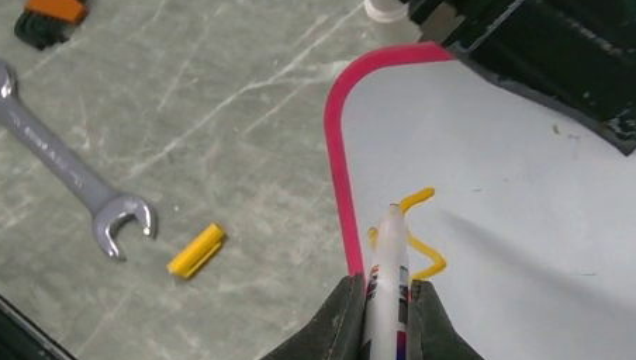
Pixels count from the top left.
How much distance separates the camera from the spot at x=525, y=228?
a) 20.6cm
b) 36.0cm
a
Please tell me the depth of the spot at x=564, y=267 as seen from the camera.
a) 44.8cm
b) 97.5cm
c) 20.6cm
c
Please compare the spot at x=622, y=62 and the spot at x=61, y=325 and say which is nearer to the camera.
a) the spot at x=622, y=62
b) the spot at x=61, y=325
a
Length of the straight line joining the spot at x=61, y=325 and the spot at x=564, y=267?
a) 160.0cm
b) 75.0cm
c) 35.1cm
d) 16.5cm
c
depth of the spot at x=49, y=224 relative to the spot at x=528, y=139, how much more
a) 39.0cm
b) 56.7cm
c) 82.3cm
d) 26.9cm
d
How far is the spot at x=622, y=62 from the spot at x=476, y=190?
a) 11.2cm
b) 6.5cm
b
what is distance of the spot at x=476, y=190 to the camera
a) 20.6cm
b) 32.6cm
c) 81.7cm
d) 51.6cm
a
